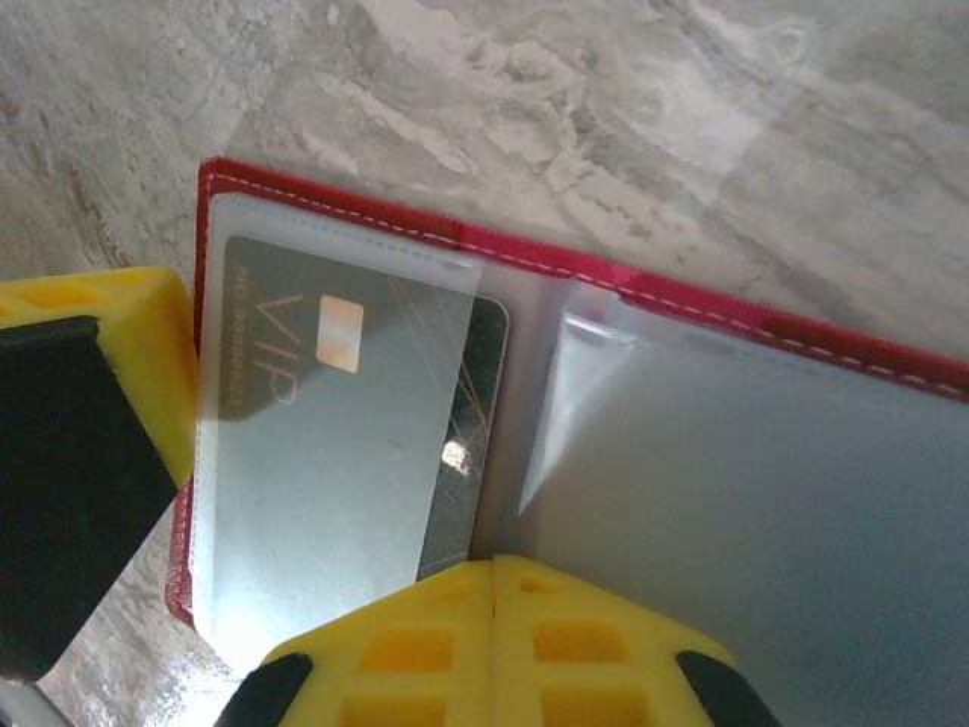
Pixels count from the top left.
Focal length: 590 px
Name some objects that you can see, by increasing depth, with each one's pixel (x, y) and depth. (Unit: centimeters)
1. red card holder: [936, 374]; 6.5 cm
2. black VIP card: [355, 403]; 10.0 cm

